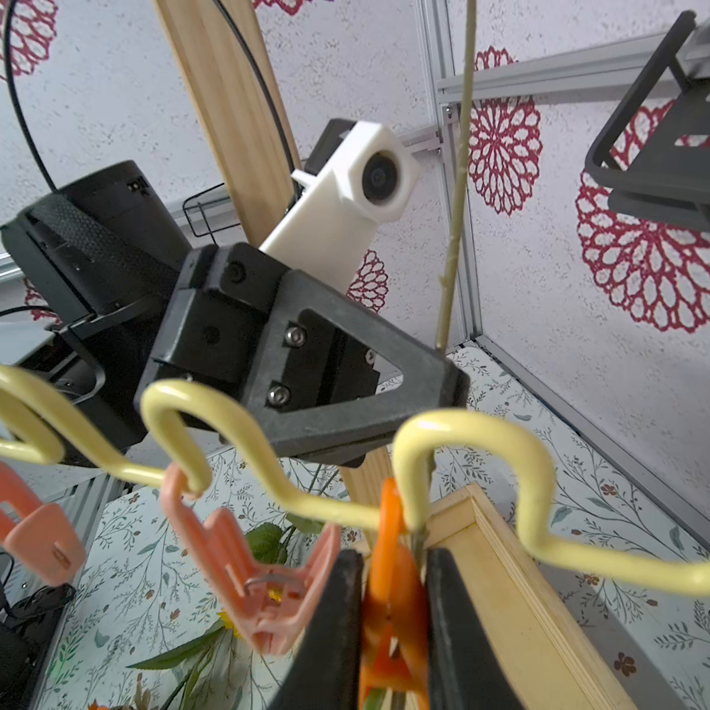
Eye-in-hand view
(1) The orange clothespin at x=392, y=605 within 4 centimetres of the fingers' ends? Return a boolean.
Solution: True
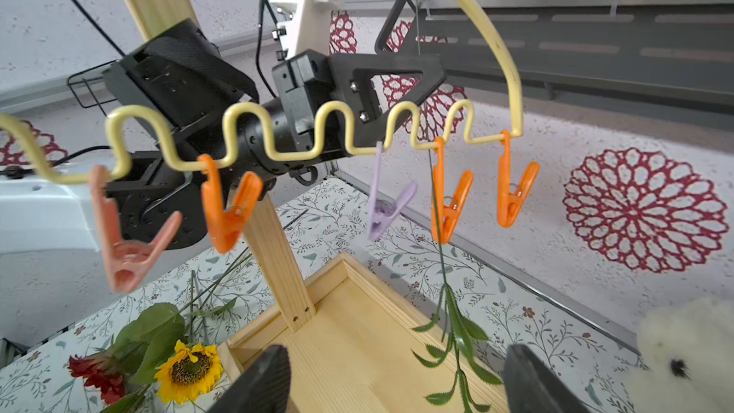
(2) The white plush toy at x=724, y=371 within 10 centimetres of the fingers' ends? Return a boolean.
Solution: False
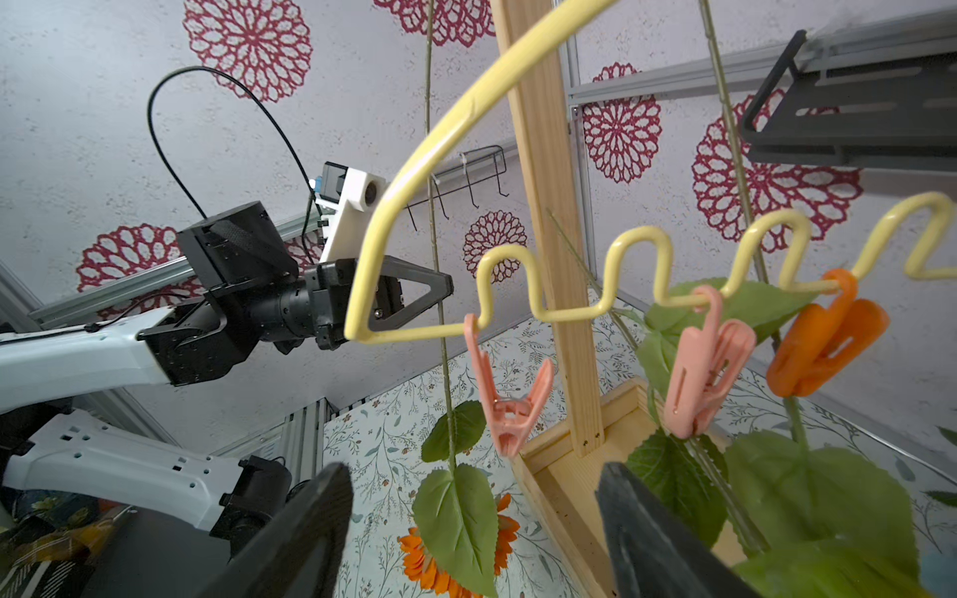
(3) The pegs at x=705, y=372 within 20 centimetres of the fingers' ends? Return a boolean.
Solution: True
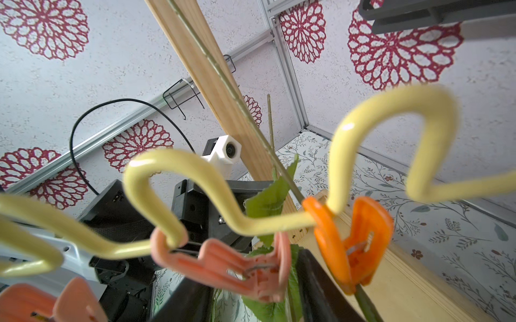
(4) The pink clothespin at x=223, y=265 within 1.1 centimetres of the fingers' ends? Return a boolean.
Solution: False
